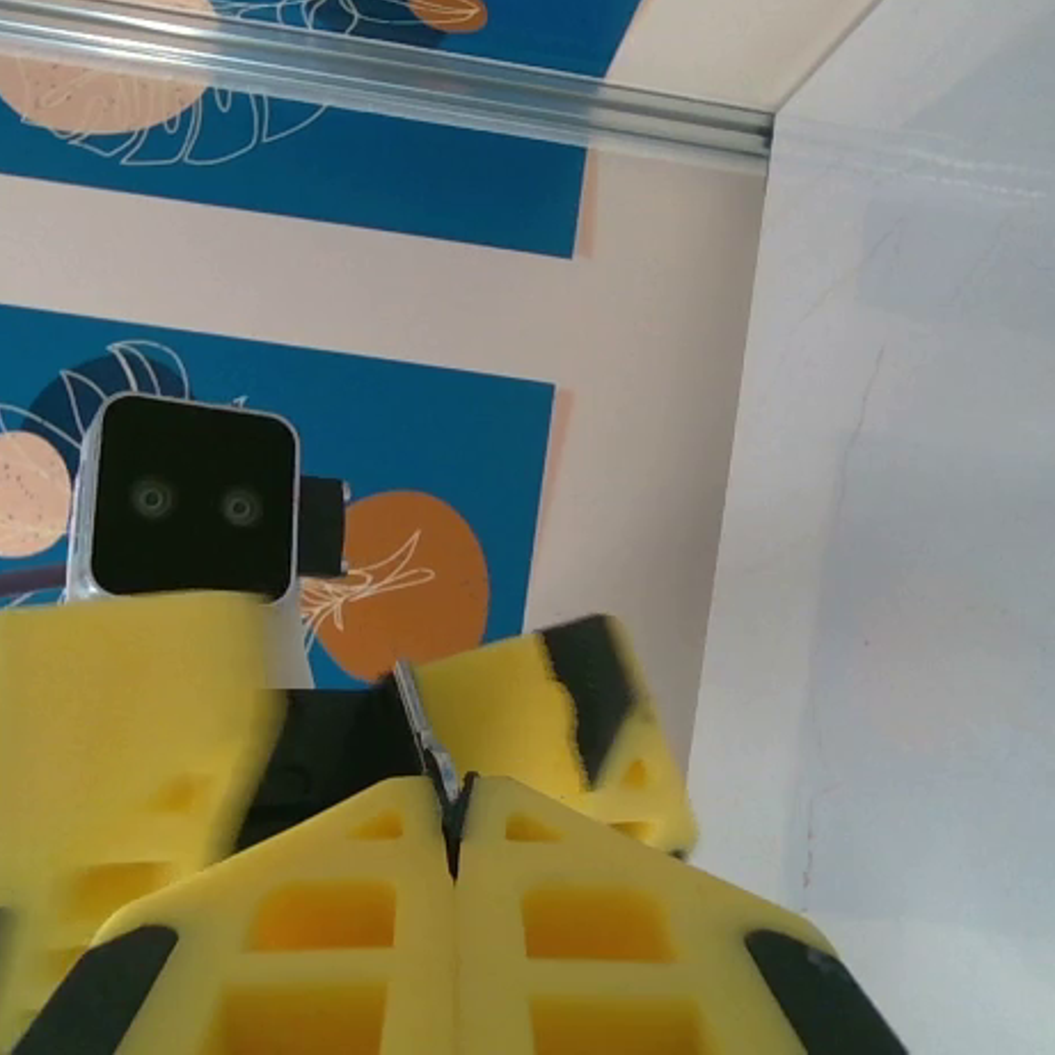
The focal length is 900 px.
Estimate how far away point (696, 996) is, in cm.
5.7
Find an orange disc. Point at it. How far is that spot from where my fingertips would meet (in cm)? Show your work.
Where the fingertips would meet: pixel (459, 827), depth ~ 9.4 cm
Orange disc: pixel (447, 8), depth ~ 66.9 cm
Ahead = object depth - fingertip depth = 66.9 - 9.4 = 57.5 cm
Right of the fingertips ~ 0.0 cm
Down from the fingertips ~ -40.7 cm
Distance = sqrt(ahead**2 + right**2 + down**2) = sqrt(57.5**2 + 0.0**2 + (-40.7)**2) = 70.4 cm
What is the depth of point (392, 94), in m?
0.751
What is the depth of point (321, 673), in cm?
74.3
